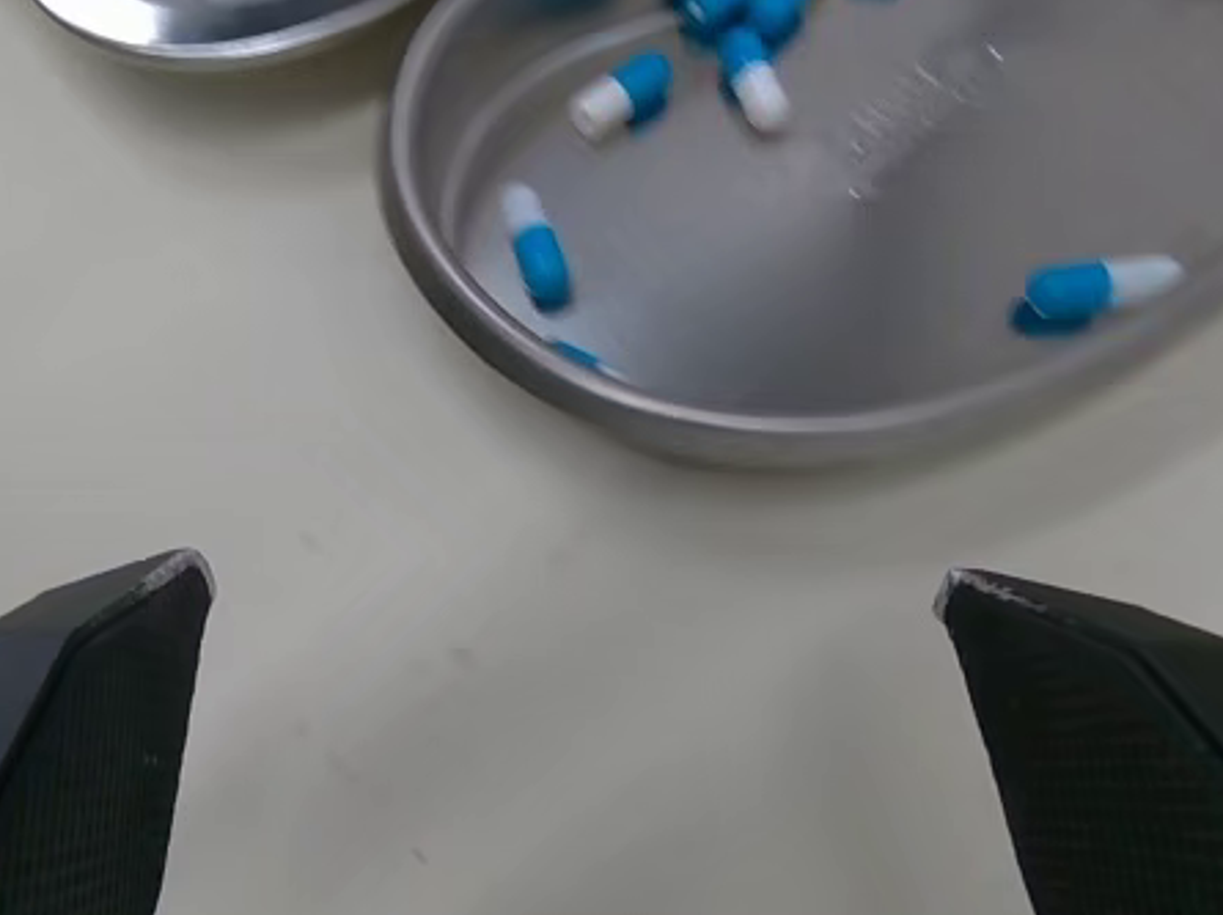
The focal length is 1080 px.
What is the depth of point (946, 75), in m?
0.187
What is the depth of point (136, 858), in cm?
8.2
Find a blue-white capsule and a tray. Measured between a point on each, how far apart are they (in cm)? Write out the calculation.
Blue-white capsule: pixel (627, 97), depth ≈ 18.6 cm
Tray: pixel (1106, 70), depth ≈ 18.3 cm
Offset in the image plane ≈ 8.2 cm
Depth offset = 18.6 − 18.3 = 0.3 cm
Straight-line distance = √(offset in the image plane² + depth offset²) = √(8.2² + 0.3²) = 8.2 cm
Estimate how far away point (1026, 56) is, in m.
0.186
